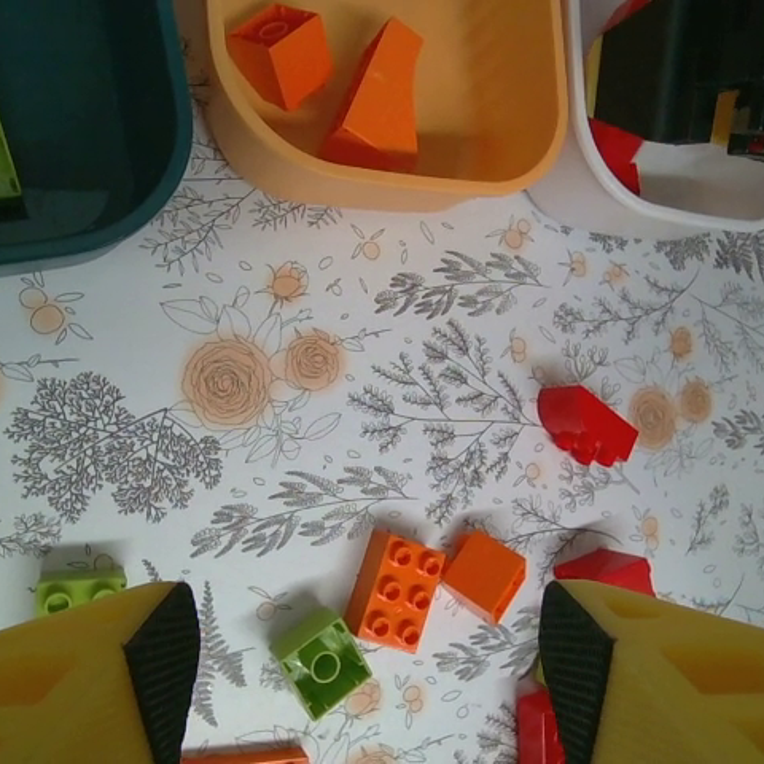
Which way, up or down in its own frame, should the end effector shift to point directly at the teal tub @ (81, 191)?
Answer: up
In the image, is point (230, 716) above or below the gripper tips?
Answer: below
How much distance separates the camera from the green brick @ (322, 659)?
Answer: 26.9cm
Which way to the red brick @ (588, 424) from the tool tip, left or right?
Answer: right
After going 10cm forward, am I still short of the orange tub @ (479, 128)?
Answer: yes
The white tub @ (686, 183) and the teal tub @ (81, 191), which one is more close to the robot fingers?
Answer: the teal tub
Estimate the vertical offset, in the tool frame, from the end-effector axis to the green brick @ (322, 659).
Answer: 15.4cm down
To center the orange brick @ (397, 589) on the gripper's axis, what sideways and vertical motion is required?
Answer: 1.6cm right / 13.4cm down
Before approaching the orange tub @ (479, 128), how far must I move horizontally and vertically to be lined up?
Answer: 6.1cm right / 5.1cm up
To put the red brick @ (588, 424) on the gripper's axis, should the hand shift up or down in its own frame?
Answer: down
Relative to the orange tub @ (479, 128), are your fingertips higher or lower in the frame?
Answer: lower
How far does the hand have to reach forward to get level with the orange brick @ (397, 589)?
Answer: 14.2cm
